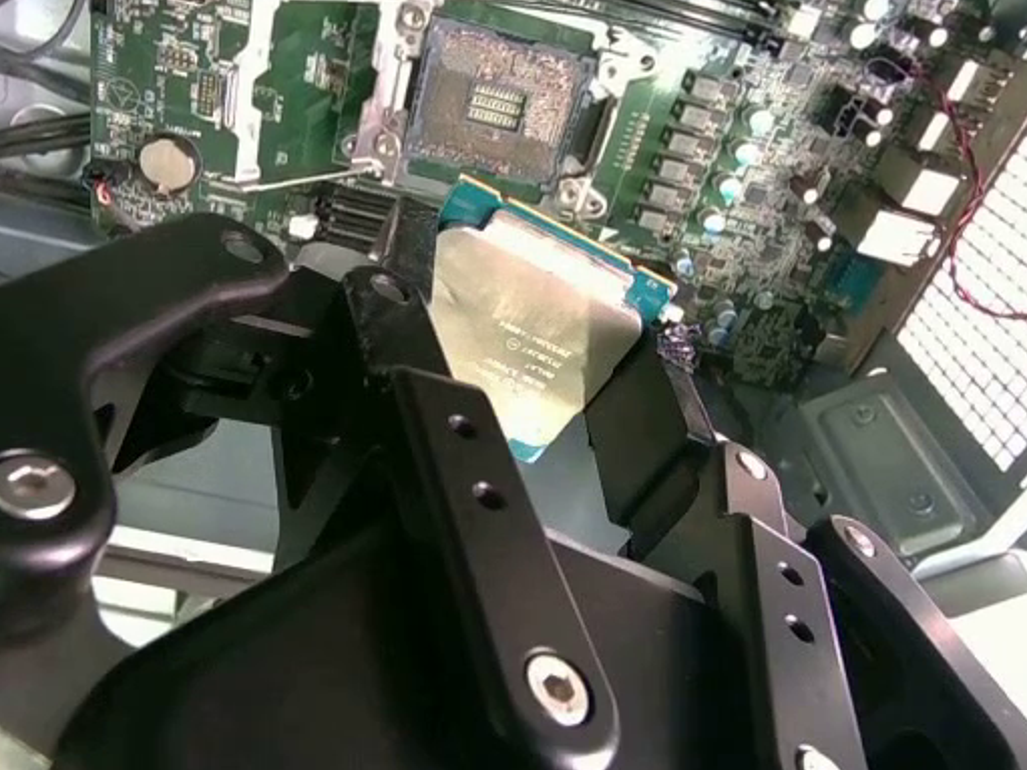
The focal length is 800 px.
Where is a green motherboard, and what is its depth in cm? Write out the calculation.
Location: (666, 55)
Edge pixels: (93, 127), (905, 127)
Apparent size = 905 − 93 = 812 px
True size ≈ 29.6 cm
Distance = focal length × true size / apparent size = 800 × 29.6 / 812 = 29.2 cm
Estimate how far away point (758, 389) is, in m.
0.352
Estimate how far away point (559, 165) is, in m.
0.296
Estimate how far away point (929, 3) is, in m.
0.264
